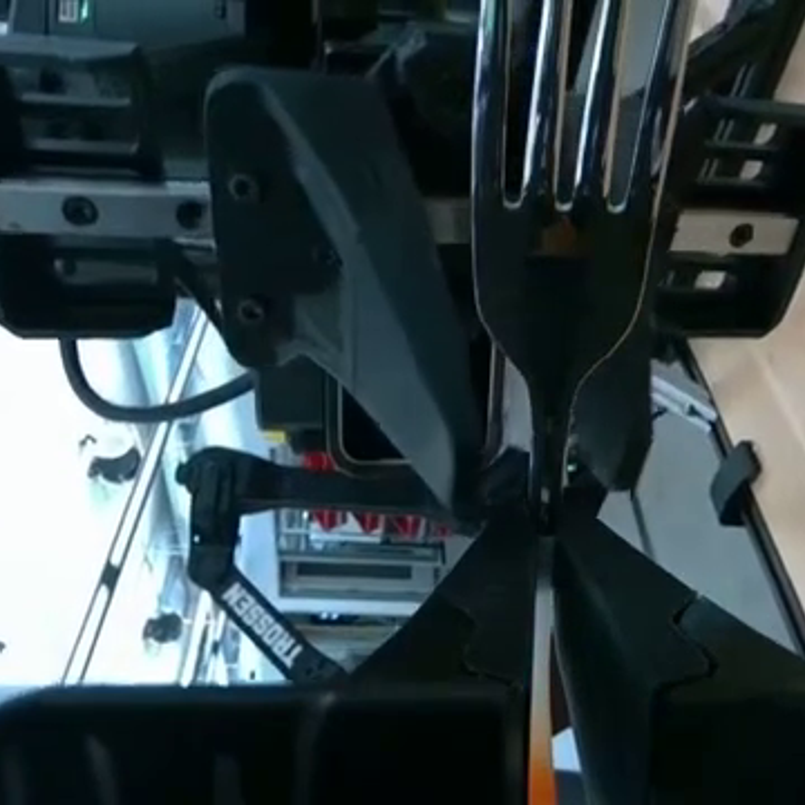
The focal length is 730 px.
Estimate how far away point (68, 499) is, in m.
3.613
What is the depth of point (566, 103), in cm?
9.7
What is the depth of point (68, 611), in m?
3.476
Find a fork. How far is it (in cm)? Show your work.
Pixel: (564, 226)
Edges: (476, 257), (647, 269)
Span in pixels = sqrt((647 - 476)^2 + (269 - 257)^2) = 171 px
True span: about 2.3 cm
Distance from the camera = focal length * true span / span in pixels = 730 * 2.3 / 171 = 9.8 cm
